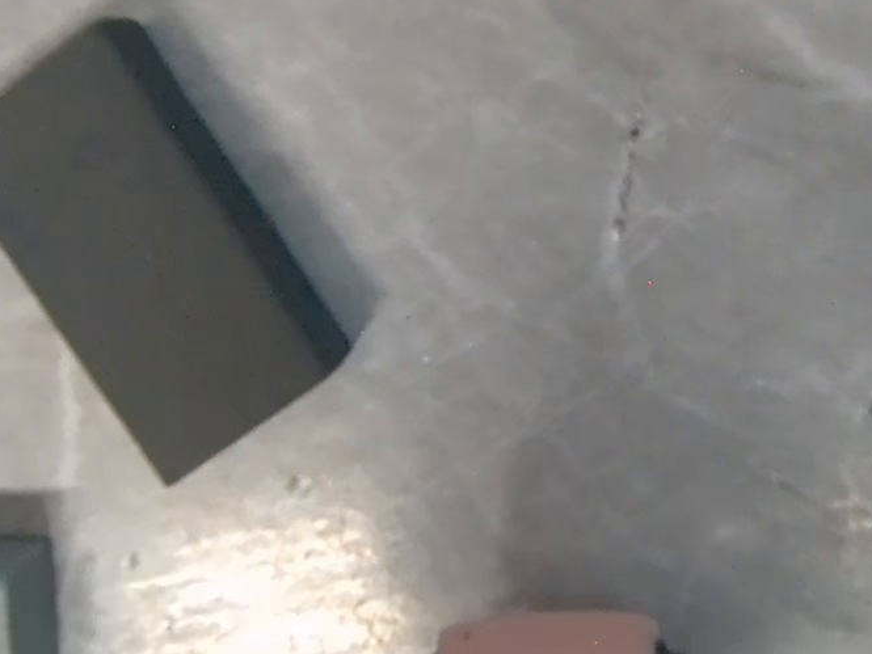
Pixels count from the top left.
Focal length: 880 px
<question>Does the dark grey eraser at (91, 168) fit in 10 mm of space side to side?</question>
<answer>No</answer>
